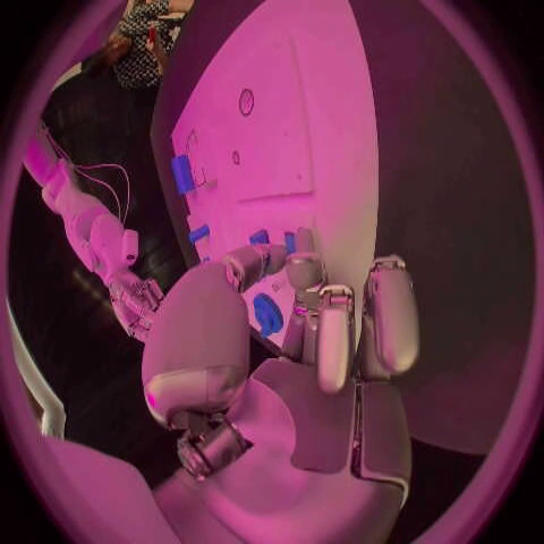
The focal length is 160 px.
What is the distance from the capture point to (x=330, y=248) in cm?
13.1

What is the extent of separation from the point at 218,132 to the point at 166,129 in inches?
11.95

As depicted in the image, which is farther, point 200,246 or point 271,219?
point 200,246

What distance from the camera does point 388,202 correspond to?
0.284 feet

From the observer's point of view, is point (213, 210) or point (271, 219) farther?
point (213, 210)

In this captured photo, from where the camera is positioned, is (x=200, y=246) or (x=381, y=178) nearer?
(x=381, y=178)

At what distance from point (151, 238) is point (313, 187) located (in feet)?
4.538

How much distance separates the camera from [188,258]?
56.4 cm

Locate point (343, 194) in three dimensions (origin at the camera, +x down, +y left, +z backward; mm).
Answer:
(-48, -52, -105)

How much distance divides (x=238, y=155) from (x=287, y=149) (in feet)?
0.220

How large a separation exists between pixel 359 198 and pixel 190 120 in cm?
27.6

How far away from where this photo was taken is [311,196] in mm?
123

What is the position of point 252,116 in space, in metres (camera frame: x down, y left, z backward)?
(-0.119, 0.022, -0.116)

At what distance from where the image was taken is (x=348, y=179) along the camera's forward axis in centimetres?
9.8

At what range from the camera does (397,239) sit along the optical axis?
92 mm

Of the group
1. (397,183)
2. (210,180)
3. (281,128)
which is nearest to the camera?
(397,183)

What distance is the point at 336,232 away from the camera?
12.2cm

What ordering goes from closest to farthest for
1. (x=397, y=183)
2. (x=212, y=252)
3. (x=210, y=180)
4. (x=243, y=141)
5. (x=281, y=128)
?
(x=397, y=183), (x=281, y=128), (x=243, y=141), (x=210, y=180), (x=212, y=252)

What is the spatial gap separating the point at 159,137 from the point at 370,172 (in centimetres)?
59.1

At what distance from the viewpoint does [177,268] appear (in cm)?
129.0

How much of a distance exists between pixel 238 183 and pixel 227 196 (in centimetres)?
3.9

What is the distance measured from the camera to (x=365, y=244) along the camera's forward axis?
10.9 centimetres

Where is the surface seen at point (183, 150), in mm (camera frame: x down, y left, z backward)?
(-201, 191, -243)
